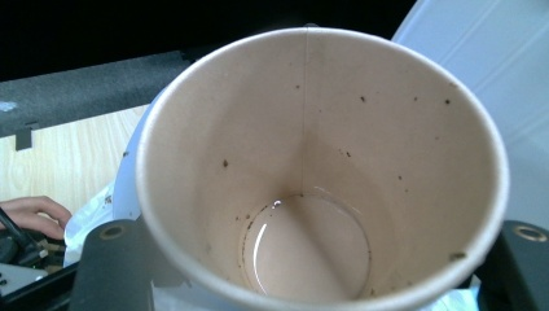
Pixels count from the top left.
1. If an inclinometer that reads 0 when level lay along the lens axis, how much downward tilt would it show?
approximately 54 deg
